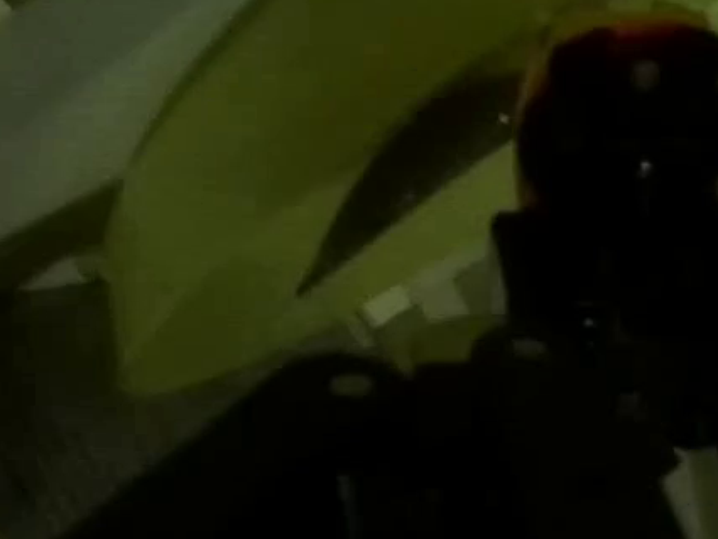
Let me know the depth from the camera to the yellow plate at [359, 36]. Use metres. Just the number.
0.133
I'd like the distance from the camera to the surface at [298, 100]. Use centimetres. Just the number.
13.8
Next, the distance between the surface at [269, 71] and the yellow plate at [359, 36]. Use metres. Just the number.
0.012
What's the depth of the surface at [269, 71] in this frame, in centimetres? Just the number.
13.8
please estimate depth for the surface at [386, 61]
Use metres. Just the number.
0.133
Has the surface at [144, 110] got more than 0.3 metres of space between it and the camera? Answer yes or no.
No
